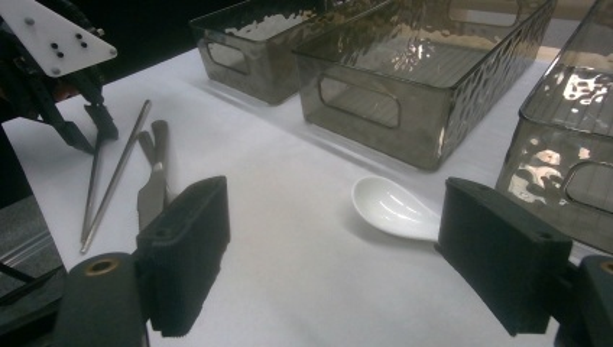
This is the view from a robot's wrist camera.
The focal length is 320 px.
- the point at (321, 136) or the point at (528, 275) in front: The point at (528, 275).
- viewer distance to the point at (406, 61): 411 millimeters.
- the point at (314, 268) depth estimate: 208 millimeters.
